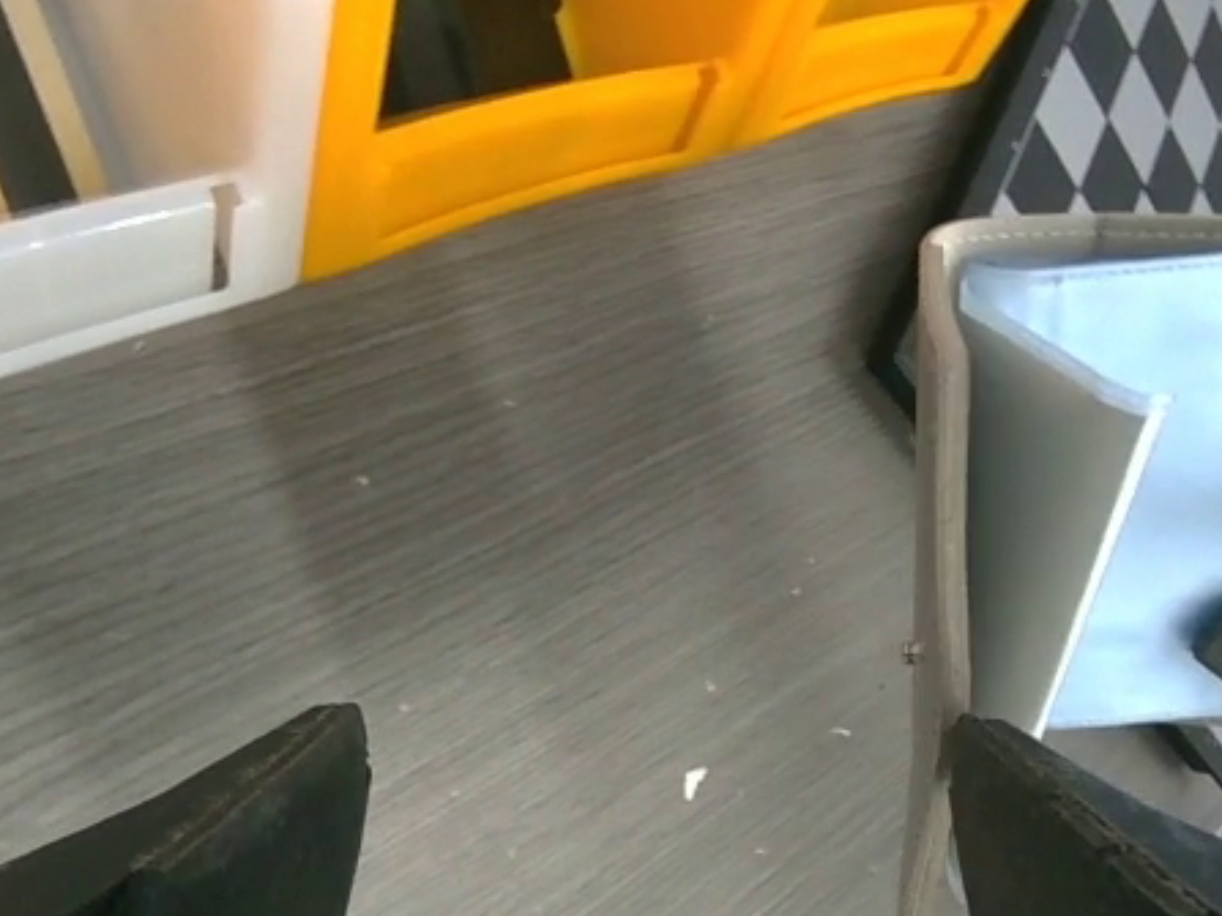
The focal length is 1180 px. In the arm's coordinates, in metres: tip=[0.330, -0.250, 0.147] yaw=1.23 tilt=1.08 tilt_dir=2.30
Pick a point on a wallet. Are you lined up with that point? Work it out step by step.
Wallet: pixel (1171, 362)
Spot straight below the gripper: (235, 678)
Offset right in the image ≈ 0.087 m
Offset up in the image ≈ 0.055 m
Image right, in the arm's axes = (cos(yaw), sin(yaw)) = (cos(1.23), sin(1.23)) = (0.334, 0.942)
Image up, in the arm's axes = (-sin(yaw), cos(yaw)) = (-0.942, 0.334)
Move = offset right * image right + offset up * image up = 0.087 * (0.334, 0.942) + 0.055 * (-0.942, 0.334) = (-0.023, 0.100) m
New position = tip + move = (0.330, -0.250) + (-0.023, 0.100) = (0.307, -0.150) m
Distance to move = sqrt((-0.023)^2 + 0.100^2) = 0.103 m
Lined up (within 0.02 m)? 0.103 >= 0.02, so no
